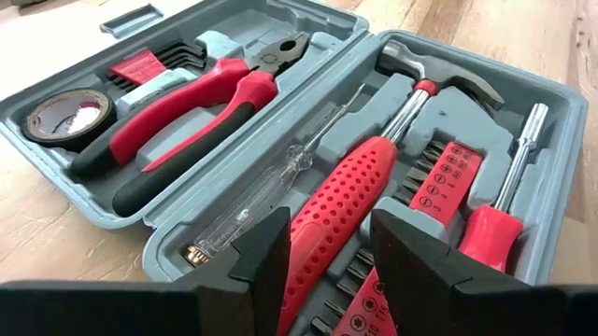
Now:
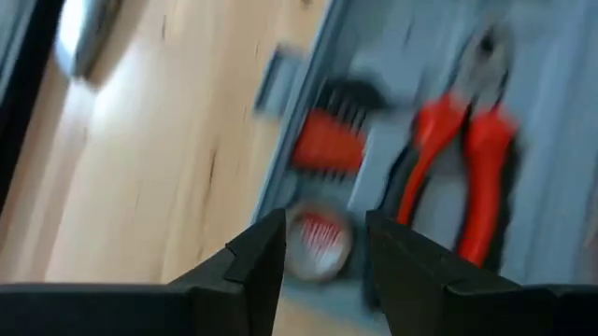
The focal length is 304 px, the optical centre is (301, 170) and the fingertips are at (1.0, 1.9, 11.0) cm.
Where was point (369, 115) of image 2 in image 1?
[186, 67]
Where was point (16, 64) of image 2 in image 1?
out of view
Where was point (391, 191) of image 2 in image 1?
[154, 97]
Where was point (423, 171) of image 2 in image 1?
[187, 93]
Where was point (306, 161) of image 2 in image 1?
[113, 72]
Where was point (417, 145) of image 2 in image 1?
[196, 79]
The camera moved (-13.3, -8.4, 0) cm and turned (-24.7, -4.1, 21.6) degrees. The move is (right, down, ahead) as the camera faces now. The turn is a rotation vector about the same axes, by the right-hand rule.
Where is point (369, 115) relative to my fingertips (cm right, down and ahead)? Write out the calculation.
Match in image 1: (186, 67)
Lens distortion: small
With the camera's turn undone = (186, 67) rotated by (24.7, 4.1, -21.6) degrees = (122, -41)
Parallax in x = 122 - 369 = -247 px
Pixels from centre = 122 - 301 = -179 px
Depth = (focal length × move right - pixels from centre × move ahead) / parallax = (304 × (-13.3) - (-179) × 0) / (-247) = (-4043.2 - 0) / (-247) = -4043.2 / (-247) = 16.4 cm
Right of the camera = (x - centre x) × depth / focal length = (369 - 301) × 16.4 / 304 = 3.7 cm
Down from the camera = (y - centre y) × depth / focal length = (115 - 170) × 16.4 / 304 = -3.0 cm
Offset = (right, down, depth) - fingertips = (3.7, -3.0, 16.4) - (1.0, 1.9, 11.0) = (2.7, -4.9, 5.4) cm
Would the fingertips close on that exact spot? no
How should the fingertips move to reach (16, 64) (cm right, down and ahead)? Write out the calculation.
Match in image 1: out of view, so can't triangulate
Estimated depth ≈ 22.2 cm
Right of the camera ≈ -21.1 cm
Down from the camera ≈ -7.8 cm
Offset = (right, down, depth) - fingertips = (-21.1, -7.8, 22.2) - (1.0, 1.9, 11.0) = (-22.1, -9.7, 11.2) cm
Would the fingertips close on that exact spot? no
